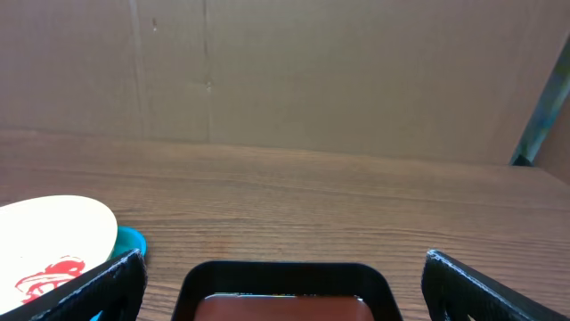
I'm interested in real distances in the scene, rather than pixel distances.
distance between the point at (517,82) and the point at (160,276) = 0.705 meters
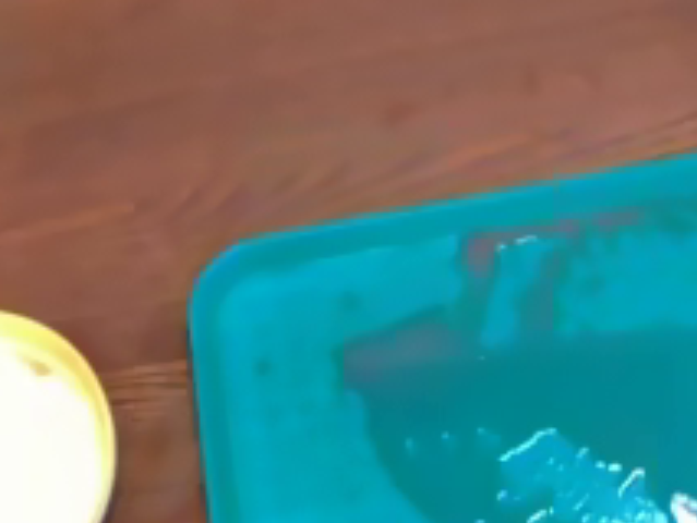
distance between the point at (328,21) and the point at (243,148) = 0.124 meters
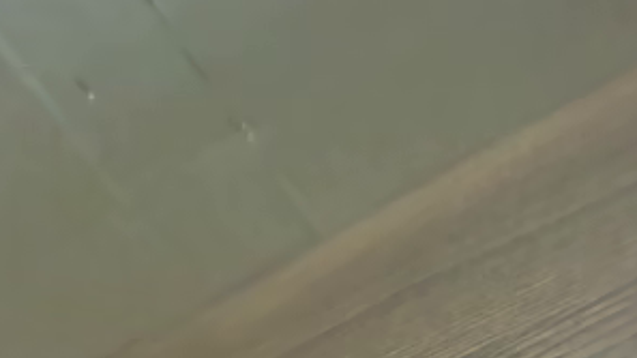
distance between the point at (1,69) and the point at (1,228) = 0.164 meters
